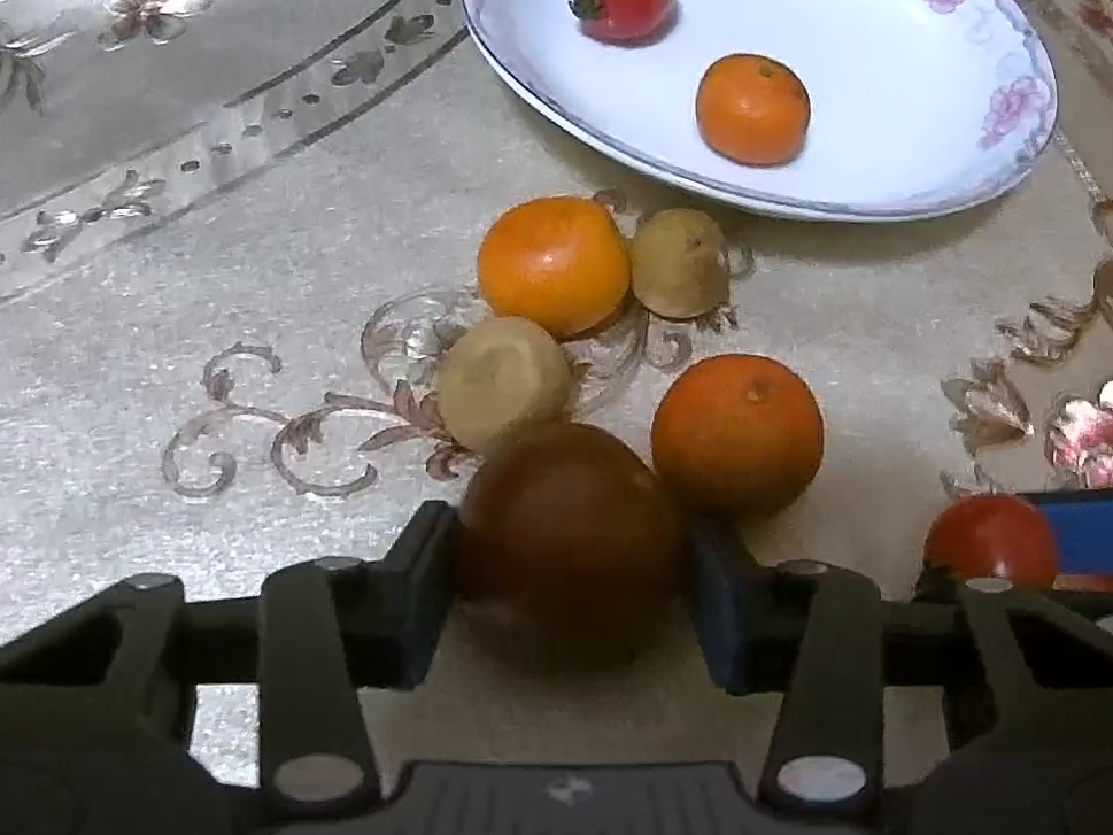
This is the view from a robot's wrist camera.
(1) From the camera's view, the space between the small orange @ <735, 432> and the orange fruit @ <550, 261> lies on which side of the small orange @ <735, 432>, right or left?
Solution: left
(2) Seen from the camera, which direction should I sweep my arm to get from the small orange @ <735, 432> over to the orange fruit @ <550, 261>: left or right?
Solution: left
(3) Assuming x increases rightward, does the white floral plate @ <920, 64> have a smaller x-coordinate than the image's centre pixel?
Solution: no
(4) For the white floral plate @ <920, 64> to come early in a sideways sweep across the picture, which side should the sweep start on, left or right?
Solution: right
